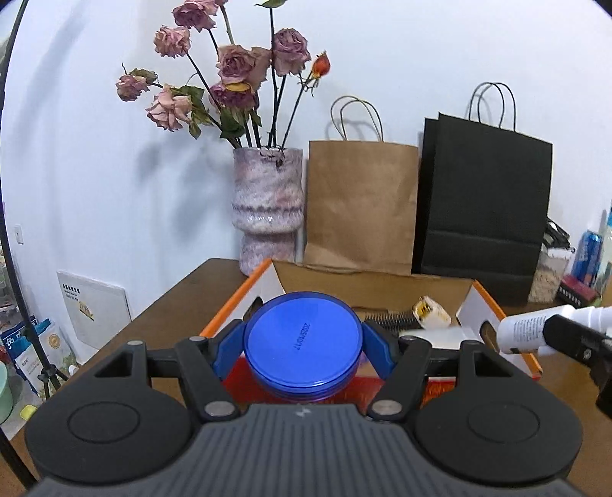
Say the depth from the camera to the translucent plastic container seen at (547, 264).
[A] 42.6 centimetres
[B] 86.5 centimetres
[A] 42.6 centimetres

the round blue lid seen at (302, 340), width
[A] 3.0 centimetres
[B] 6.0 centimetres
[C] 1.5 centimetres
[B] 6.0 centimetres

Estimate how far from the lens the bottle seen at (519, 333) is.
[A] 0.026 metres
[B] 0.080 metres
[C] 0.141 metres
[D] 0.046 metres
[C] 0.141 metres

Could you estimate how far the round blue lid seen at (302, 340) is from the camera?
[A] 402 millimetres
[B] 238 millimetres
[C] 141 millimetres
[C] 141 millimetres

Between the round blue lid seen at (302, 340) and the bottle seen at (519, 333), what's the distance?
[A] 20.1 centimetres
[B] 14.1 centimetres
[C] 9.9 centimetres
[B] 14.1 centimetres

